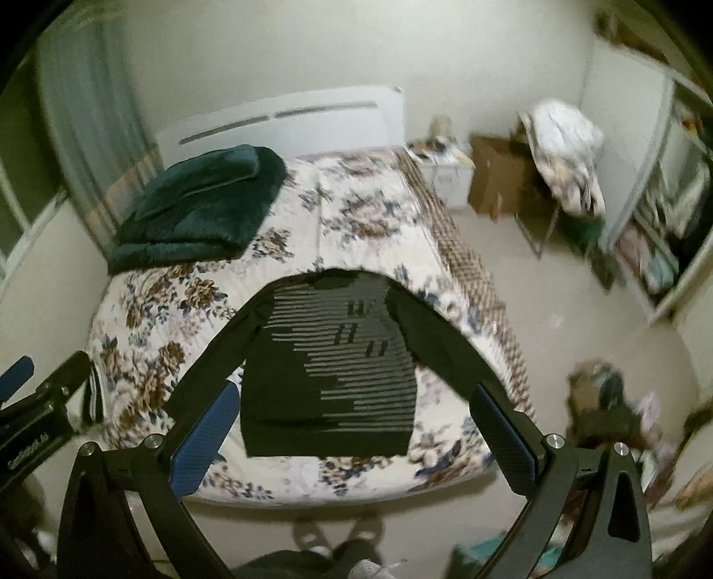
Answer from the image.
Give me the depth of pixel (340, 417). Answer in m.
0.686
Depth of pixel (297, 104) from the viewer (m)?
1.428
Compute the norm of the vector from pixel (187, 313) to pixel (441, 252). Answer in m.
1.001
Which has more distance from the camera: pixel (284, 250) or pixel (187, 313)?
pixel (284, 250)
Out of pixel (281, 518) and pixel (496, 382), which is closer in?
pixel (496, 382)
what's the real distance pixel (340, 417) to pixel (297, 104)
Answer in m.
1.814
